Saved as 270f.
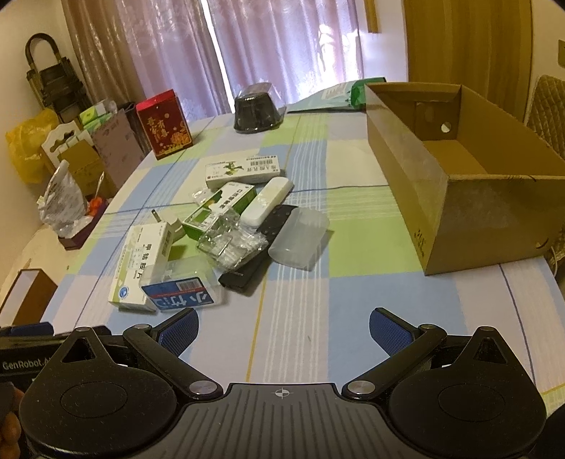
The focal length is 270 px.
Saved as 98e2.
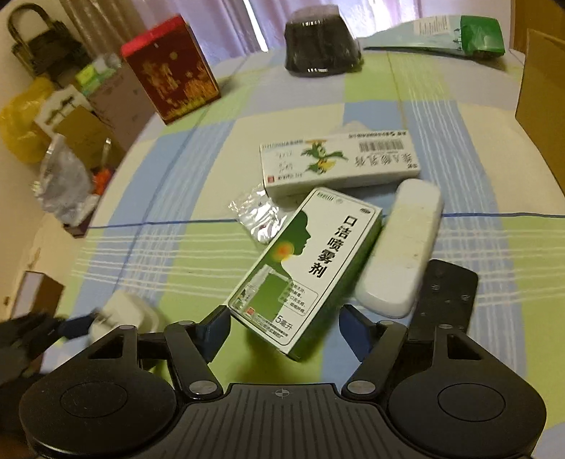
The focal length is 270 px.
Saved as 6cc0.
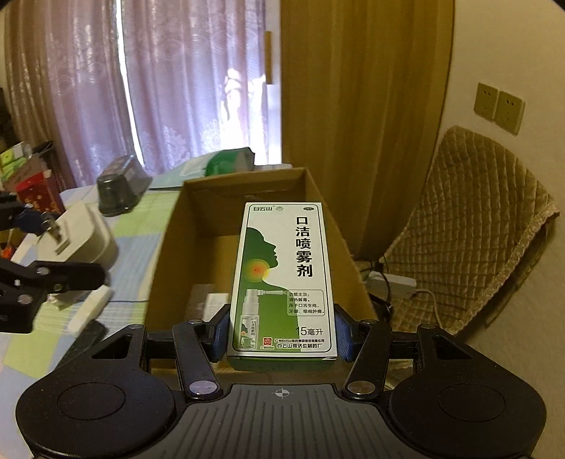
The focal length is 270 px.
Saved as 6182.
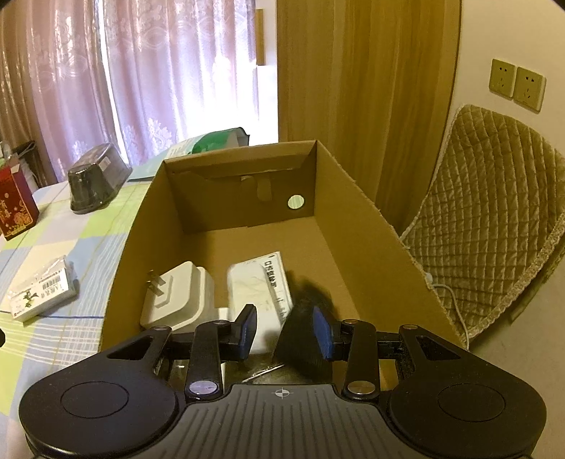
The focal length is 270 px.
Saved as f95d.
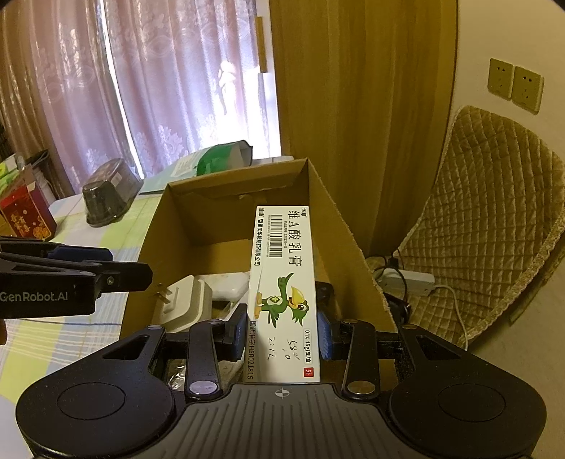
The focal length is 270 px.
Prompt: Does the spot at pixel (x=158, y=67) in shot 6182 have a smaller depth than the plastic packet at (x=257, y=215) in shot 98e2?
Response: No.

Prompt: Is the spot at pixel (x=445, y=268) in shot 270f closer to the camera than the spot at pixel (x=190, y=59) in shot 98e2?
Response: Yes.

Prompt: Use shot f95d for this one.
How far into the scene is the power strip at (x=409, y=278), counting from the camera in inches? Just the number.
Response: 26.4

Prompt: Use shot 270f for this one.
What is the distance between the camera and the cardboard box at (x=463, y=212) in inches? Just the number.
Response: 8.1

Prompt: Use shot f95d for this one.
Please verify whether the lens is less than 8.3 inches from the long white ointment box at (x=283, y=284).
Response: Yes.

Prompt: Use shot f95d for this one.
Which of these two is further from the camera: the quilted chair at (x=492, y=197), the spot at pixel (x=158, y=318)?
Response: quilted chair at (x=492, y=197)

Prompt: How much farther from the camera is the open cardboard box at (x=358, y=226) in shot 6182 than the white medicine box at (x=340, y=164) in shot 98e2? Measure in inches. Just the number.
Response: 2.4

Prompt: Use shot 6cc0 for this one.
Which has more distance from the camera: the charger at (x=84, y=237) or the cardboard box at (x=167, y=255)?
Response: cardboard box

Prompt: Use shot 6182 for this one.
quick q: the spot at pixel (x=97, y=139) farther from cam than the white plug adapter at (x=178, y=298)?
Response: Yes.

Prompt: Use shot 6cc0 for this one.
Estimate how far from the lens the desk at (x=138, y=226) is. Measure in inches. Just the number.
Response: 21.4

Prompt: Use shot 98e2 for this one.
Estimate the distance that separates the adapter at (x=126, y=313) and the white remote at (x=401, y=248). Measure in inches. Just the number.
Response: 8.3

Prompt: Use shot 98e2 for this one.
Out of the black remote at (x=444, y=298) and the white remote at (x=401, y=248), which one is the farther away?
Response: white remote

